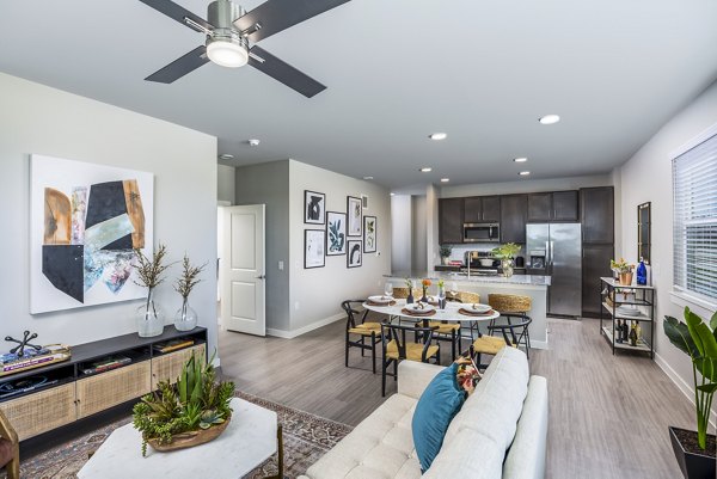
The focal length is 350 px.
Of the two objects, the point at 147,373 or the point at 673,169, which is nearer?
the point at 147,373

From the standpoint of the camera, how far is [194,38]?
81.4 inches

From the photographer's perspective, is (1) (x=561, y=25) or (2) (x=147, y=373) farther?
(2) (x=147, y=373)

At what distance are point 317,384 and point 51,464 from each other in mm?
2022

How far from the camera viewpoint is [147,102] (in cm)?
298

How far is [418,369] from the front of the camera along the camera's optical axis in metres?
2.32

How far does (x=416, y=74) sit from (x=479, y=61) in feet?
1.41

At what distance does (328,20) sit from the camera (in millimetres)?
1866

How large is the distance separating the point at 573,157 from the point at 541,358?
9.56 feet

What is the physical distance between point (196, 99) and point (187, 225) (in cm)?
137

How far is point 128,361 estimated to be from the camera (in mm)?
2854

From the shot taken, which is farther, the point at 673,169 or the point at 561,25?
the point at 673,169

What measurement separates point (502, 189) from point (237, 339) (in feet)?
19.4

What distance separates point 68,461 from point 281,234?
341 centimetres

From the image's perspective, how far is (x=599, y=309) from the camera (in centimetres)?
620

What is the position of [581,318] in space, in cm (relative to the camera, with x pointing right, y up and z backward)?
(405, -143, -630)

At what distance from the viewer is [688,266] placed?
3.24m

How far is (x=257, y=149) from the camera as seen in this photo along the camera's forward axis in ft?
15.0

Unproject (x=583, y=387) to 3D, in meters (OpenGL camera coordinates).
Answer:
(2.22, -1.46, -3.41)

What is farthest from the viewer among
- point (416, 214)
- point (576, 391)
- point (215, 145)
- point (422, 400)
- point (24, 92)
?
point (416, 214)

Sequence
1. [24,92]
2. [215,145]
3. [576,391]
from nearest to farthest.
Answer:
[24,92] < [576,391] < [215,145]

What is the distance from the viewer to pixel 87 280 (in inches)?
114

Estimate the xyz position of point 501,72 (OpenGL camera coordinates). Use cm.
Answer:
(101, 118, -245)
